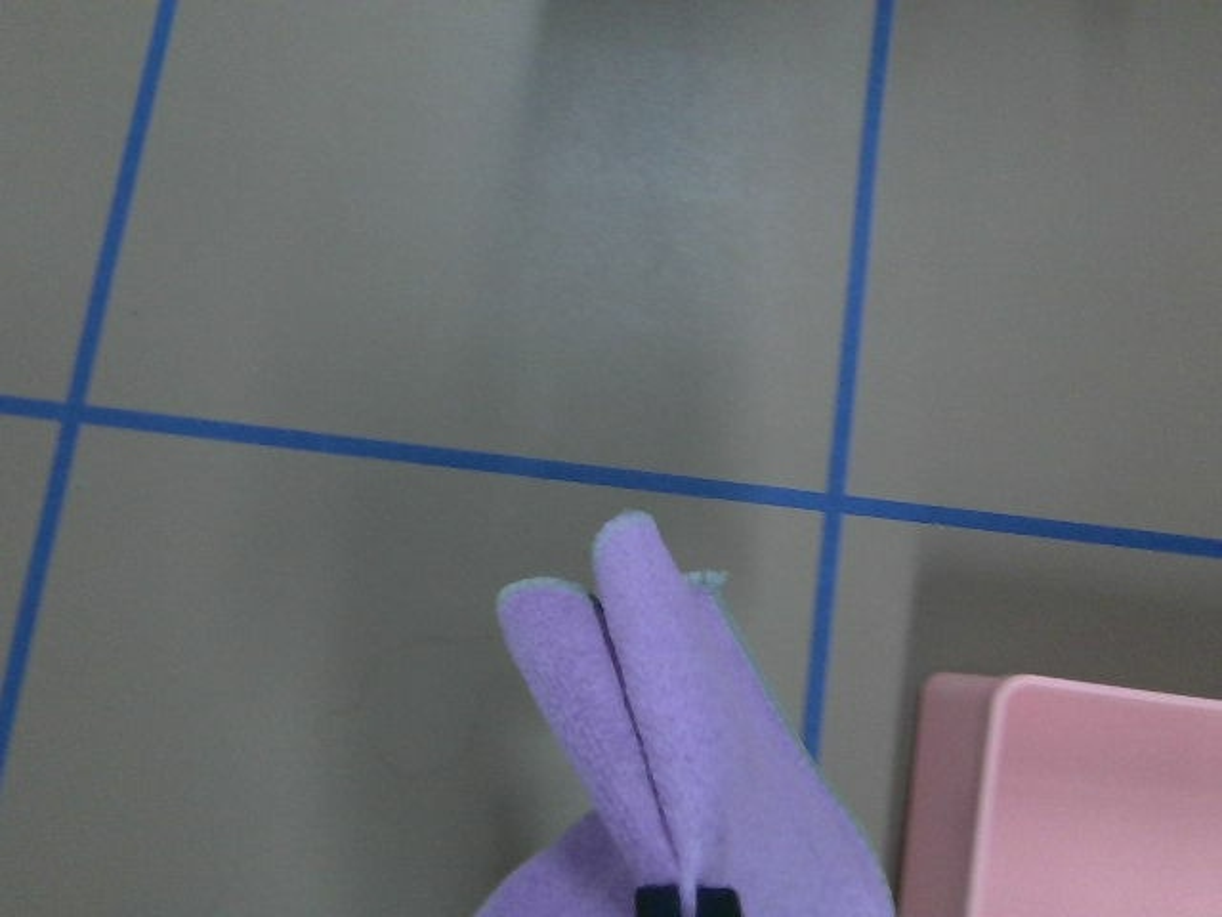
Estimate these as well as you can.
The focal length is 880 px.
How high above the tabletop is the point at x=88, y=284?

0.0 in.

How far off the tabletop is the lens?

18.0 in.

